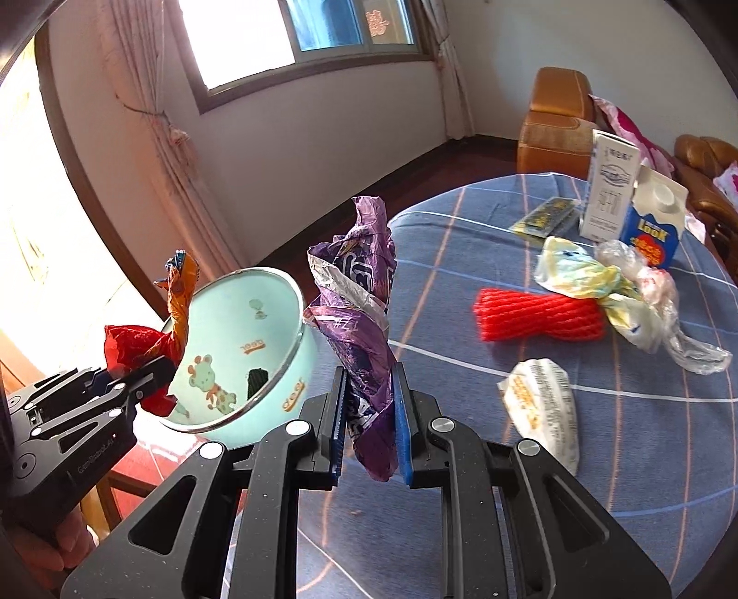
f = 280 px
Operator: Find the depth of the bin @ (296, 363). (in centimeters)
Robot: 24.8cm
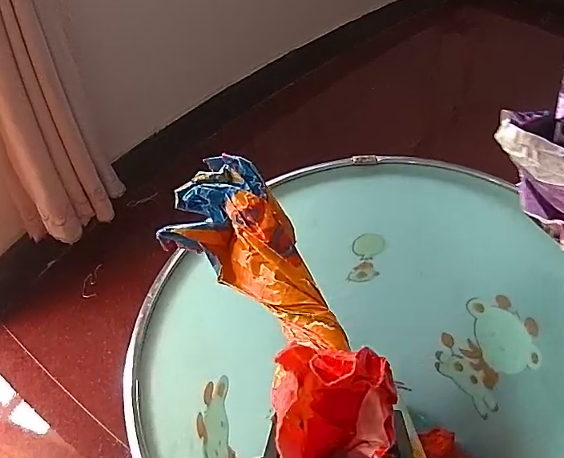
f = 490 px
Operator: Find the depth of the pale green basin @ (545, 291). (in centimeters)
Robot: 23.9cm
